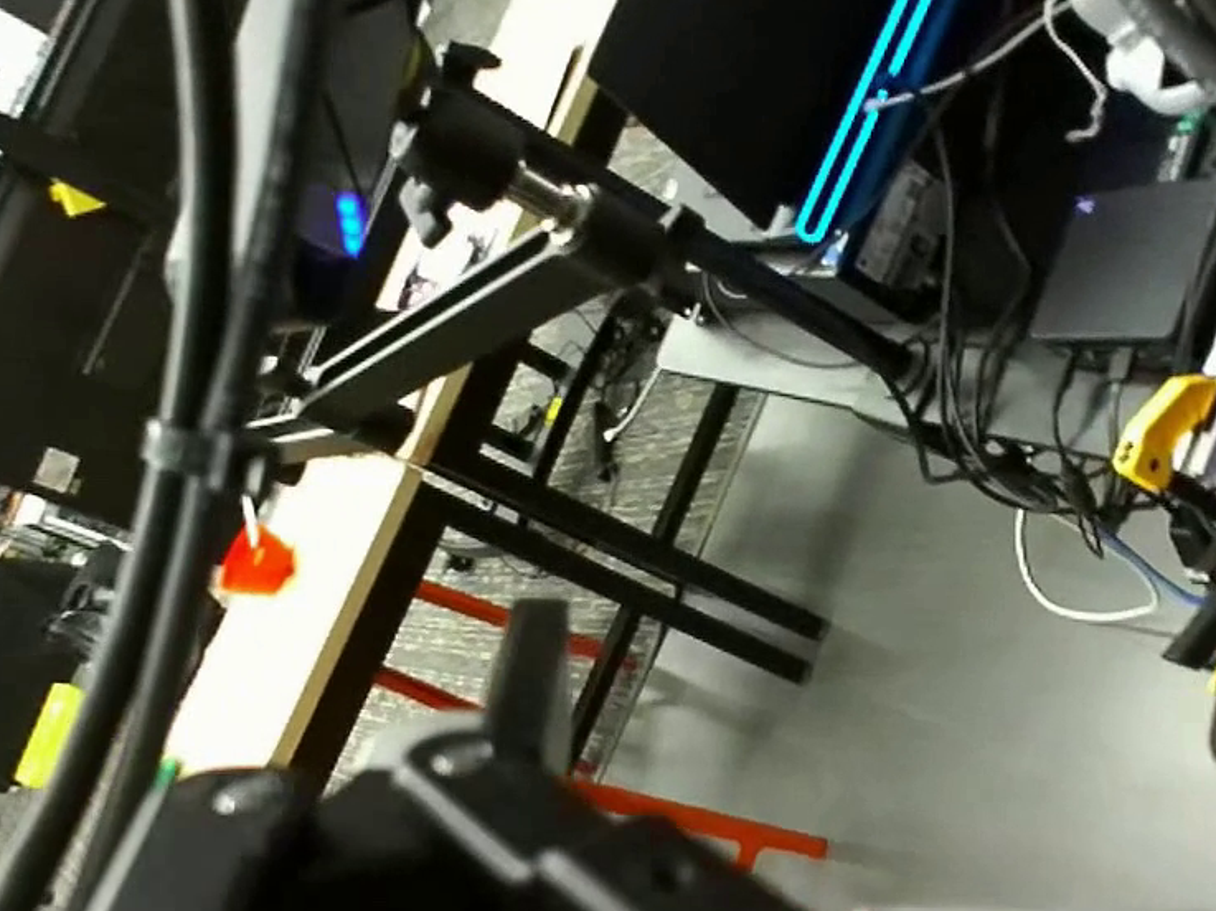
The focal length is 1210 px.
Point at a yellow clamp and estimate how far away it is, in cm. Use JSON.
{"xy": [1172, 415], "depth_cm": 71.1}
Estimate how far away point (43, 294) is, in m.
2.43
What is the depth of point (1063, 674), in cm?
212.1
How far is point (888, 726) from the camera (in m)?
2.41
